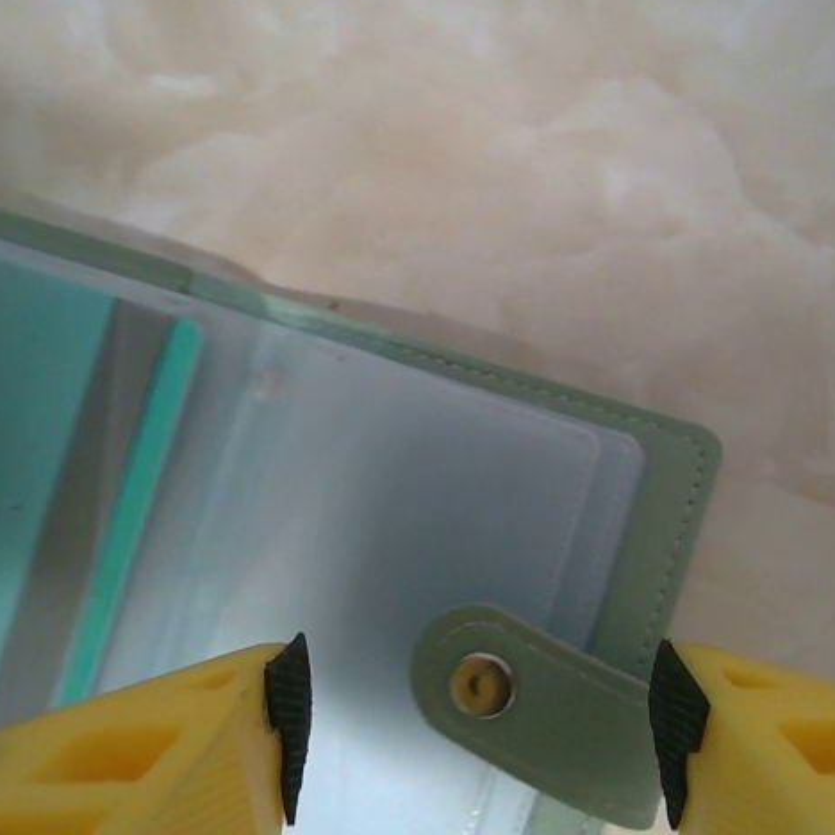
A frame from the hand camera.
Query: how far to the tab clasp at pixel <511, 693> from the fingertips
(in centimetres) Roughly is fine. Tell me briefly.
Result: It's 2 centimeters.
